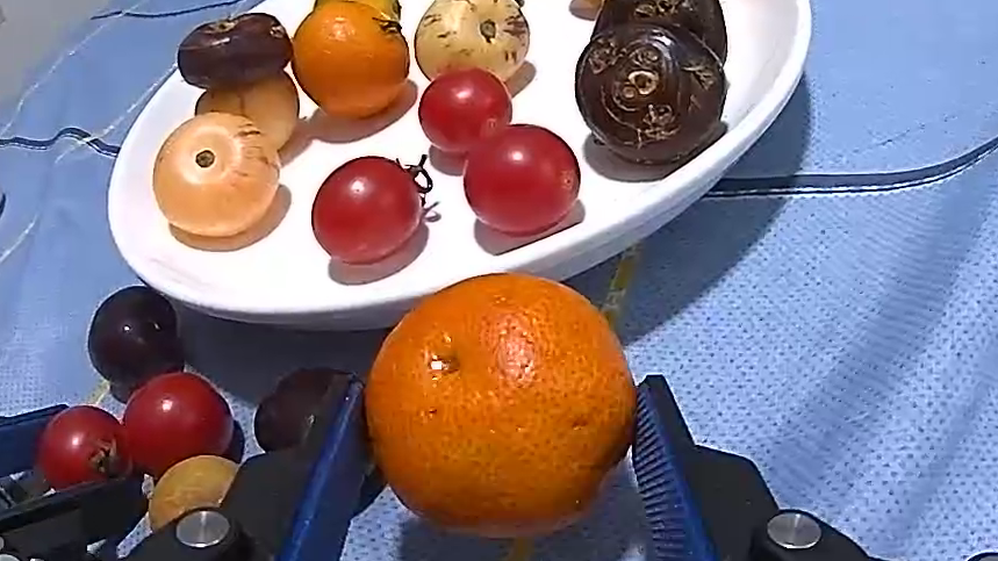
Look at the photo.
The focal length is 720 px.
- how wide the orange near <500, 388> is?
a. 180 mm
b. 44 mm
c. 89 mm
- b
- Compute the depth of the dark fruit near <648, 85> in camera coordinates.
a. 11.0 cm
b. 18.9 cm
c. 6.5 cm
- b
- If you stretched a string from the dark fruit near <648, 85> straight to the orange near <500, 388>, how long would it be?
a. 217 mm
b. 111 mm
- b
